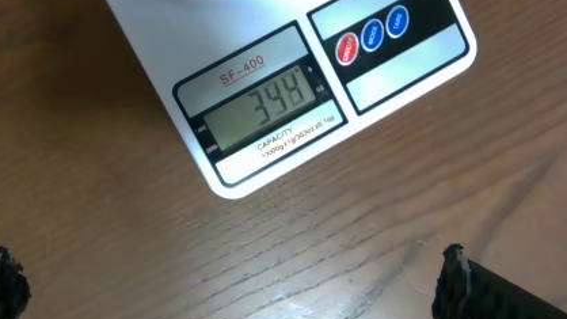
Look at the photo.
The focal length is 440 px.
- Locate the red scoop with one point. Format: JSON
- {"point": null}
- The scale seen at <408, 31> closer than 0.5m to the lens? Format: JSON
- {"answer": true}
